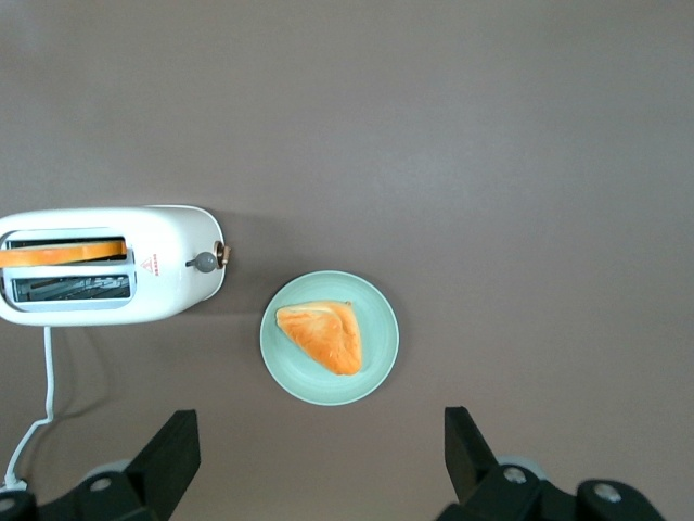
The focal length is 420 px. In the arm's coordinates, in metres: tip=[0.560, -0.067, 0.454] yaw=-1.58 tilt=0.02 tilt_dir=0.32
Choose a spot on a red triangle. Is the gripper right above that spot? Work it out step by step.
Red triangle: at (150, 263)
Where the gripper would land: (348, 262)
Offset right in the picture: about -0.208 m
Offset up in the picture: about 0.023 m
Picture right, in the arm's axes = (cos(yaw), sin(yaw)) = (cos(-1.58), sin(-1.58)) = (-0.009, -1.000)
Picture up, in the arm's axes = (-sin(yaw), cos(yaw)) = (1.000, -0.009)
Move = offset right * picture right + offset up * picture up = -0.208 * (-0.009, -1.000) + 0.023 * (1.000, -0.009) = (0.025, 0.208) m
New position = tip + move = (0.560, -0.067) + (0.025, 0.208) = (0.585, 0.141) m
Length of the move = sqrt(0.025^2 + 0.208^2) = 0.209 m
Lined up (within 0.02 m)? 0.209 >= 0.02, so no
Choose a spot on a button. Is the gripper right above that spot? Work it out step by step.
Button: at (203, 261)
Where the gripper would land: (348, 262)
Offset right in the picture: about -0.162 m
Offset up in the picture: about 0.021 m
Picture right, in the arm's axes = (cos(yaw), sin(yaw)) = (cos(-1.58), sin(-1.58)) = (-0.009, -1.000)
Picture up, in the arm's axes = (-sin(yaw), cos(yaw)) = (1.000, -0.009)
Move = offset right * picture right + offset up * picture up = -0.162 * (-0.009, -1.000) + 0.021 * (1.000, -0.009) = (0.022, 0.162) m
New position = tip + move = (0.560, -0.067) + (0.022, 0.162) = (0.582, 0.095) m
Length of the move = sqrt(0.022^2 + 0.162^2) = 0.163 m
Lined up (within 0.02 m)? 0.163 >= 0.02, so no
